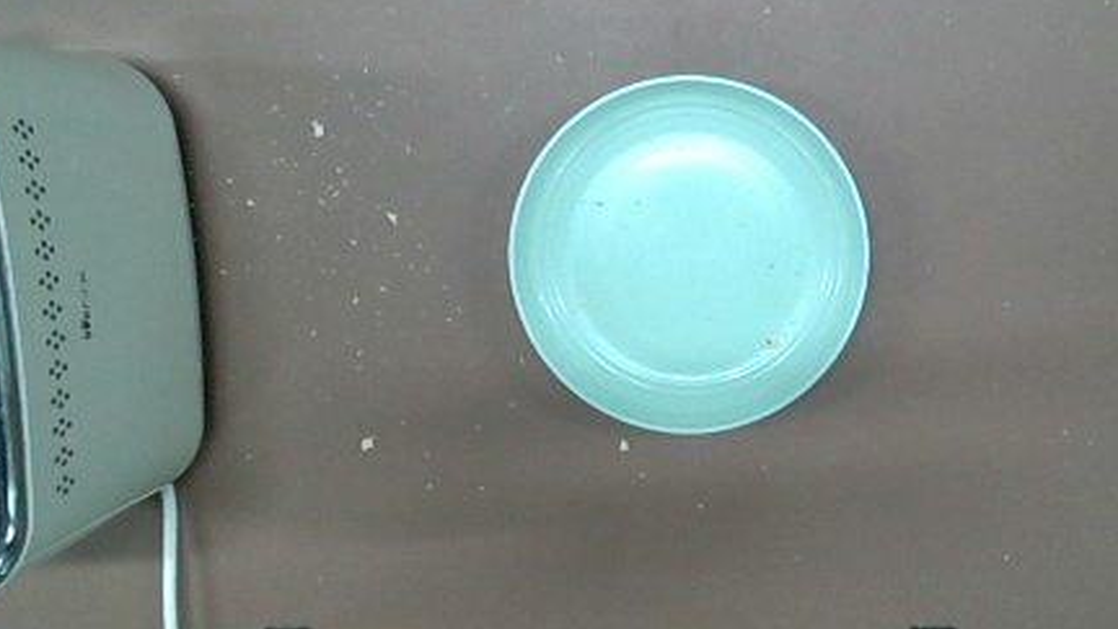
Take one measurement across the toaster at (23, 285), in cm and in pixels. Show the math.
Actual size ≈ 23.2 cm
Endpoints: (23, 47), (23, 568)
Size in pixels = 568 - 47 = 521 px
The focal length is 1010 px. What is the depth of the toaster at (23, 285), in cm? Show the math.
Distance = focal length × actual size / size in pixels = 1010 × 23.2 / 521 = 45.0 cm
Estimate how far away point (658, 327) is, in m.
0.576
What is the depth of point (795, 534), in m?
0.595
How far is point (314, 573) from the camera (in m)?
0.601
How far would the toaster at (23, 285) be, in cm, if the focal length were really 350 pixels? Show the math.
Distance = focal length × actual size / size in pixels = 350 × 23.2 / 521 = 15.6 cm
